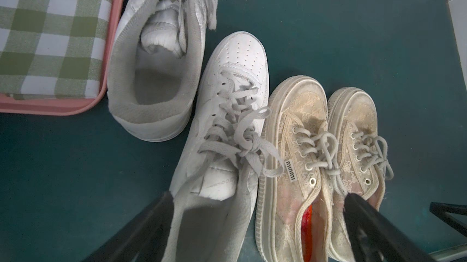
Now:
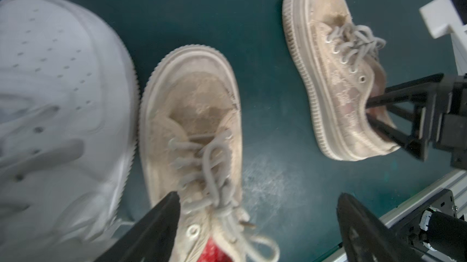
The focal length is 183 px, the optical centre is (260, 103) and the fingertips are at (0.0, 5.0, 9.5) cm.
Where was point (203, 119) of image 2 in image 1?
[305, 122]
